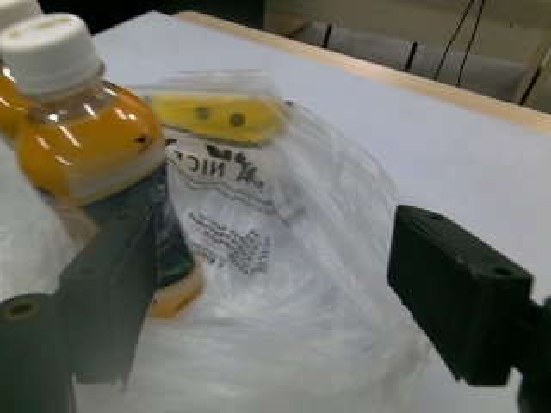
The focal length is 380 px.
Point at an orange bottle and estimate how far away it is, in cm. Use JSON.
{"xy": [90, 150], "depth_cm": 14.1}
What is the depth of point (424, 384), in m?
0.190
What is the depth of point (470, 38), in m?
1.315
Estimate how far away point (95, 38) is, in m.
0.554
